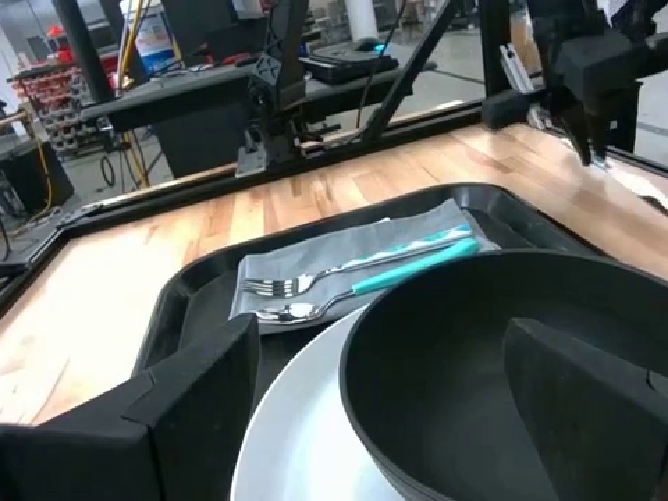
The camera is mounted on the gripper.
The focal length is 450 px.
Up-down offset from the TCP line to the bowl near (434, 369), per the wrist camera?
A) down: 0.088 m B) up: 0.088 m
A
Tell me whether the bowl near (434, 369) sits left of the fingers.
A) No B) Yes
A
how far forward along the approach axis is the bowl near (434, 369) relative to the finger tips
A) 0.205 m B) 0.062 m C) 0.113 m
C
